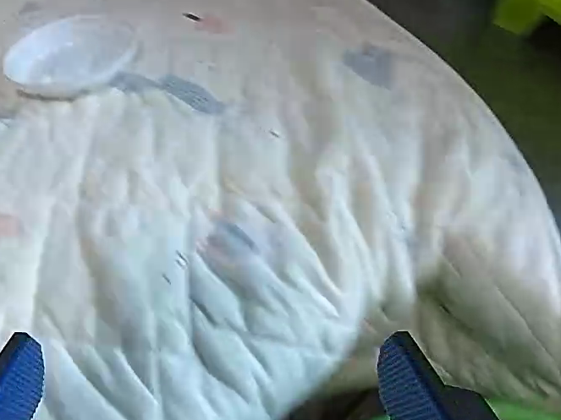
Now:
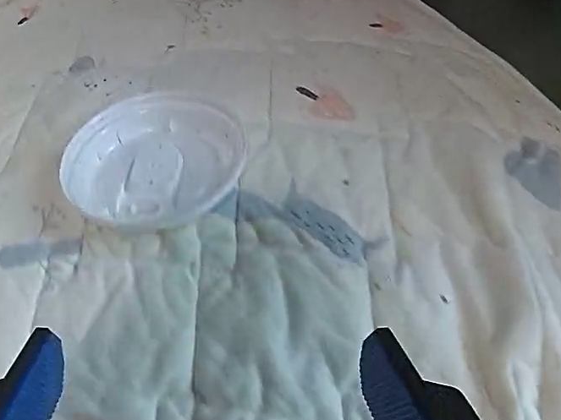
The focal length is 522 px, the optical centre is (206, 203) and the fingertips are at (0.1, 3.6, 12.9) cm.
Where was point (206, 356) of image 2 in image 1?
[91, 168]
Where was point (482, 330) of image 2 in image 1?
[303, 153]
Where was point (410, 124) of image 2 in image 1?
[271, 35]
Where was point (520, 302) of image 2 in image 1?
[333, 132]
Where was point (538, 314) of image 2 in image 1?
[347, 139]
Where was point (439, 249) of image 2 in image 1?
[276, 106]
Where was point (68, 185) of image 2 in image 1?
[9, 69]
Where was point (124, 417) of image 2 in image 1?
[29, 212]
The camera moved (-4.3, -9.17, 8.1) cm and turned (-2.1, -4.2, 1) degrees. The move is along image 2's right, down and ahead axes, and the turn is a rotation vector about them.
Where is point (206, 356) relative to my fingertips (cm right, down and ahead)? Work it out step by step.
Same point in image 1: (91, 168)
Lens distortion: small
Corrected for the turn = (91, 168) rotated by (2.1, 4.2, -1) degrees = (130, 151)
Parallax in y = 151 - 356 = -205 px
Pixels from centre = 151 - 203 = -52 px
Depth = (focal length * move down - pixels from centre * move ahead) / parallax = (522 * (-9.17) - (-52) * 8.1) / (-205) = (-4786.74 - (-421.2)) / (-205) = -4365.54 / (-205) = 21.3 cm
Right of the camera ≈ 0.0 cm
Down from the camera ≈ 6.4 cm
From the fingertips = (right, down, depth) - fingertips = (0.0, 6.4, 21.3) - (0.1, 3.6, 12.9) = (-0.1, 2.8, 8.4) cm
If I closed now, would that point be between the fingertips? no
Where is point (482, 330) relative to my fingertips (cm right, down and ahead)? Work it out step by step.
Same point in image 1: (303, 153)
Lens distortion: too large to triangulate
Estimated depth ≈ 19.2 cm
Right of the camera ≈ 11.6 cm
Down from the camera ≈ 5.3 cm
From the fingertips = (right, down, depth) - fingertips = (11.6, 5.3, 19.2) - (0.1, 3.6, 12.9) = (11.5, 1.7, 6.3) cm
If I closed now, would that point be between the fingertips? no
